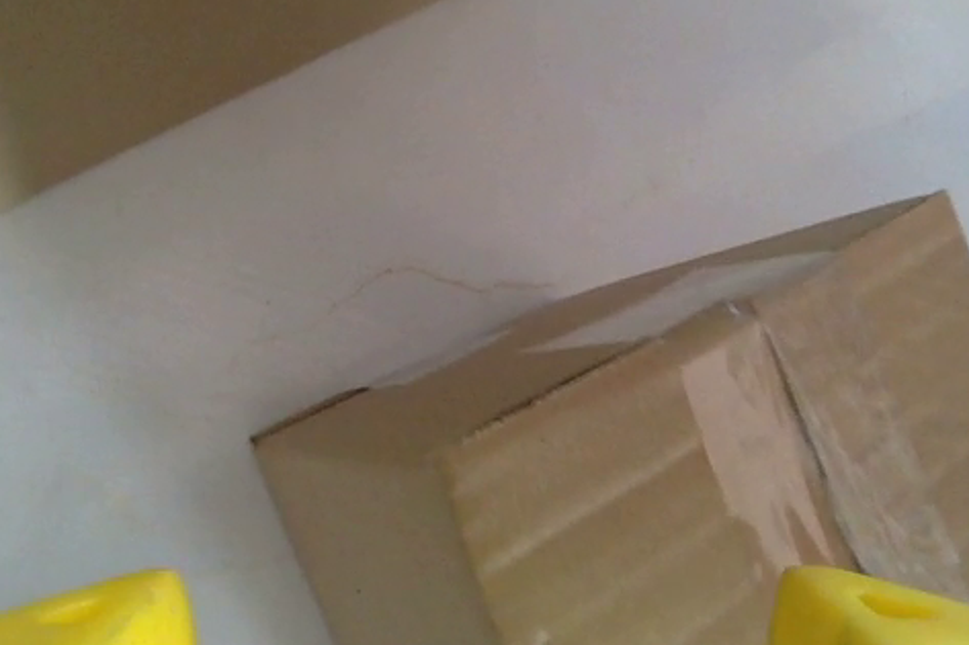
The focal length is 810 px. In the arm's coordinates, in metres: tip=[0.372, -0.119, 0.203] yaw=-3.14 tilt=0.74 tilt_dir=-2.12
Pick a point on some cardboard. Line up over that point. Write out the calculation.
Cardboard: at (545, 527)
Spot straight below the gripper: (231, 507)
Error right in the image ≈ 0.021 m
Error up in the image ≈ 0.007 m (as if seen from straight overhead; perspective puts the point's pixel below the landing spot)
Image right, in the arm's axes = (cos(yaw), sin(yaw)) = (cos(-3.14), sin(-3.14)) = (-1.000, -0.002)
Image up, in the arm's axes = (-sin(yaw), cos(yaw)) = (0.002, -1.000)
Move = error right × image right + error up × image up = 0.021 × (-1.000, -0.002) + 0.007 × (0.002, -1.000) = (-0.021, -0.007) m
New position = tip + move = (0.372, -0.119) + (-0.021, -0.007) = (0.351, -0.126) m
Distance to move = √((-0.021)² + (-0.007)²) = 0.022 m
Lined up before moving (within 0.02 m)? 0.022 ≥ 0.02, so no
